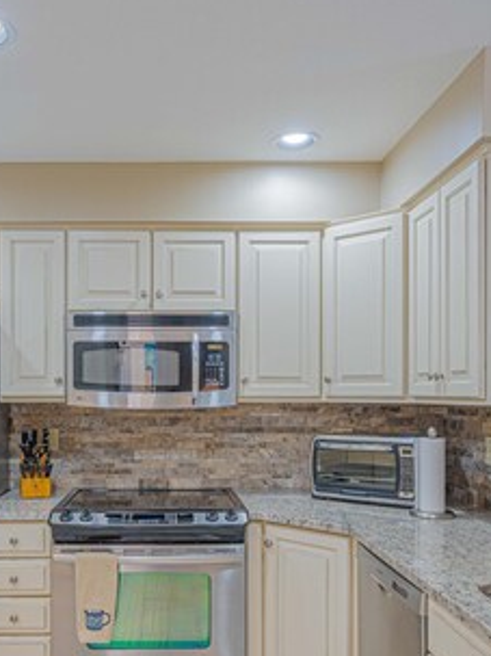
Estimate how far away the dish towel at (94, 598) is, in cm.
255.3
